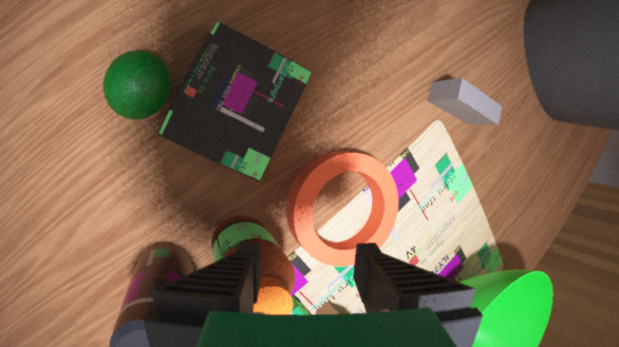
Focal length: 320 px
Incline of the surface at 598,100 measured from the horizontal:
86°
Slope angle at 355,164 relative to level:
0°
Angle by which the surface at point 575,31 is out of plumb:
4°
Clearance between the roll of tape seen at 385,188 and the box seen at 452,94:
4.0 inches
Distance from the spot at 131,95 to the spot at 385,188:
9.3 inches
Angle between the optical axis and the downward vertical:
21°
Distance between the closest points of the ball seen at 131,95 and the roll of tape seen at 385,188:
5.2 inches
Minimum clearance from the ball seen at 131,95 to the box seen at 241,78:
0.2 inches
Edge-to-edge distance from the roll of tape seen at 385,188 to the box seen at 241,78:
1.3 inches
